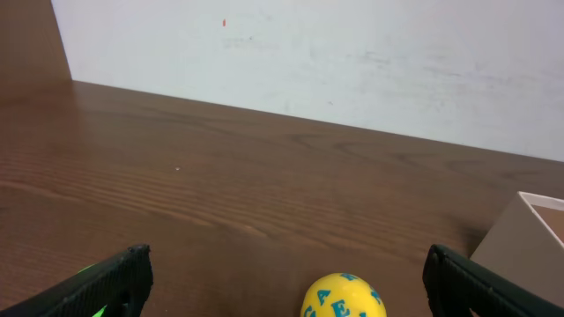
Which lies at the greater depth: point (x=462, y=224) or point (x=488, y=151)?
Answer: point (x=488, y=151)
Need depth of point (x=136, y=53) from the camera.
Answer: 58.8 centimetres
distance camera point (x=381, y=180)
Answer: 45.1 centimetres
